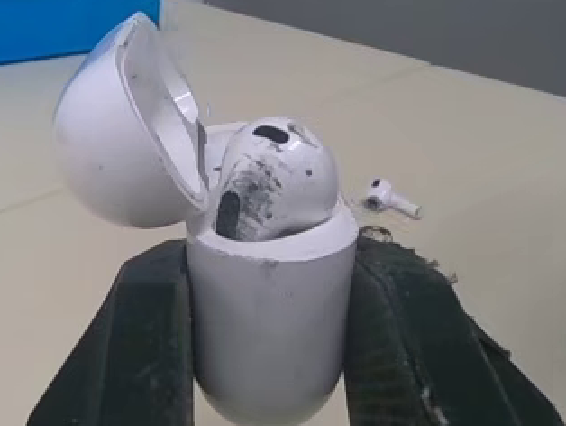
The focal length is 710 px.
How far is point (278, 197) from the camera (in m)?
0.08
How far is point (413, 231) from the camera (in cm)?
35.5
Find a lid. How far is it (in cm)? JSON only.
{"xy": [128, 130], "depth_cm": 7.5}
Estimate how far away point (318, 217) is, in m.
0.08
